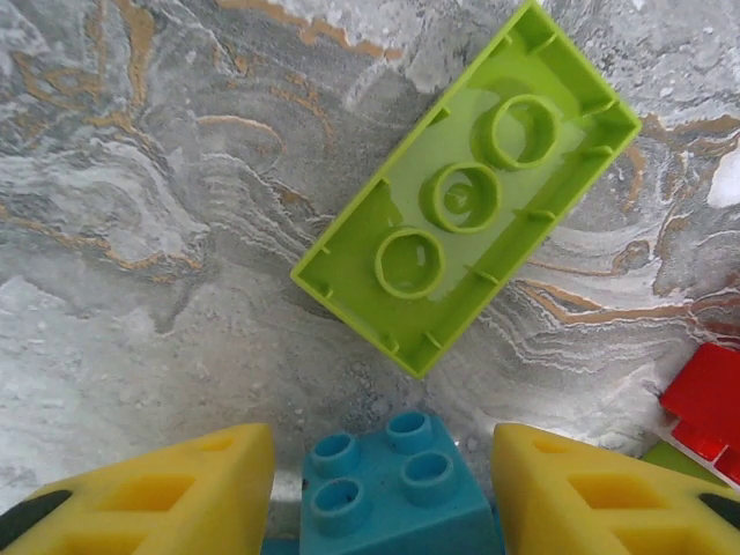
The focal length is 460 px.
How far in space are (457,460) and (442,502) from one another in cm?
1.1

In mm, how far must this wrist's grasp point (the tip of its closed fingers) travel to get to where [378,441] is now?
5

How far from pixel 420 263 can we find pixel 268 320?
3.3 cm

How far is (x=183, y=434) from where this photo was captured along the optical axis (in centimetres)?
9.6

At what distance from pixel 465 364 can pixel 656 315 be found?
0.05 metres

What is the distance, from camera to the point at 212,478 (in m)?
0.07

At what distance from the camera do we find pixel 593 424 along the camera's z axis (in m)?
0.11

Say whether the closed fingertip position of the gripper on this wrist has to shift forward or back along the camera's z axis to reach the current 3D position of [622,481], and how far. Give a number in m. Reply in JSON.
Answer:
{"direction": "back", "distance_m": 0.024}

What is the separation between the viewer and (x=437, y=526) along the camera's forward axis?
7.4cm

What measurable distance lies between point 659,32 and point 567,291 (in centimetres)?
5.8

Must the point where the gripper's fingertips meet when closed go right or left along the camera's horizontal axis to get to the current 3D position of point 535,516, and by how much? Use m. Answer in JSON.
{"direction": "right", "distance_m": 0.023}

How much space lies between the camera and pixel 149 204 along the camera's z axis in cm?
8.7

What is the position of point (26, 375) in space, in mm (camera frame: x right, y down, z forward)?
(-70, 19, 89)

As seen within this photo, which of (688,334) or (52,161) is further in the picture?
(688,334)

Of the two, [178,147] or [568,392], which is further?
[568,392]

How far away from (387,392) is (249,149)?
5.9 cm

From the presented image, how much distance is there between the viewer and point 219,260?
0.298 feet

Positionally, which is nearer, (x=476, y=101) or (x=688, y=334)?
(x=476, y=101)

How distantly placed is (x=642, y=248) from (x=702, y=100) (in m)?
0.04

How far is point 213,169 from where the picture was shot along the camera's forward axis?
0.288ft

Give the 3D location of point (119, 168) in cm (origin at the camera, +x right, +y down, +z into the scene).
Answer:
(-4.9, -2.1, 8.5)

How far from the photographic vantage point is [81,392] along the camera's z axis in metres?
0.09

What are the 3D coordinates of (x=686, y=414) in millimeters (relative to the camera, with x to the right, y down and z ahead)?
(72, 32, 104)

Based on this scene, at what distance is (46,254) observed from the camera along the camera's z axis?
86 mm

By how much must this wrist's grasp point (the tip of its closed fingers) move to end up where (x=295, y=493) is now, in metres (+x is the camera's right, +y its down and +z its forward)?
(-0.019, 0.013, 0.009)
